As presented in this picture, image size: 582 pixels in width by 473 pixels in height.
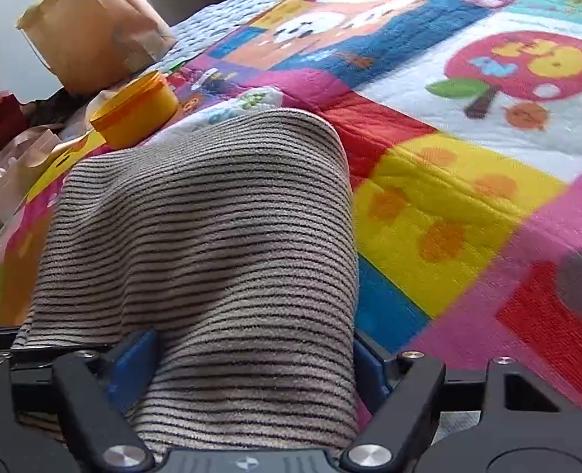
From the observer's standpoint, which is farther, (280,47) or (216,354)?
(280,47)

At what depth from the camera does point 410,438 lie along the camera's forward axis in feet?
0.209

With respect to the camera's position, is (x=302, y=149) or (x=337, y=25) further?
(x=337, y=25)

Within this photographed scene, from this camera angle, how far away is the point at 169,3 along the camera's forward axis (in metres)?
1.920

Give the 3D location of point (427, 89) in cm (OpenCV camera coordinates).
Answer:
(10.0, -10.4, 27.5)

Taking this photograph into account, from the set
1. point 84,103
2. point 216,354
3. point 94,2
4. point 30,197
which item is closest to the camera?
point 216,354

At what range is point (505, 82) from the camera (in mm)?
244

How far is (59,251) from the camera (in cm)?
16.5

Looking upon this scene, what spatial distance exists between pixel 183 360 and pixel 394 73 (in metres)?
0.284

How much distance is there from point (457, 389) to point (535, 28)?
0.335 meters

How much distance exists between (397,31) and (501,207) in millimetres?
257

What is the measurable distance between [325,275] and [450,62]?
0.248 meters

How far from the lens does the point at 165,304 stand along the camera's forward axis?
0.427 feet

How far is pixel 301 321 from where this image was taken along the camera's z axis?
0.382ft

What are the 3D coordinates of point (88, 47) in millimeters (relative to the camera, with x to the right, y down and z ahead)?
(-510, -491, 902)

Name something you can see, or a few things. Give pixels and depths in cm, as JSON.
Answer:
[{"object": "brown paper bag", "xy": [92, 18], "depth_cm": 84.7}, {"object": "orange container", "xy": [137, 110], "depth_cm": 49.1}]

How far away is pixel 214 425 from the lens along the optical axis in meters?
0.106

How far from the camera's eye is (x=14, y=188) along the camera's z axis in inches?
24.56
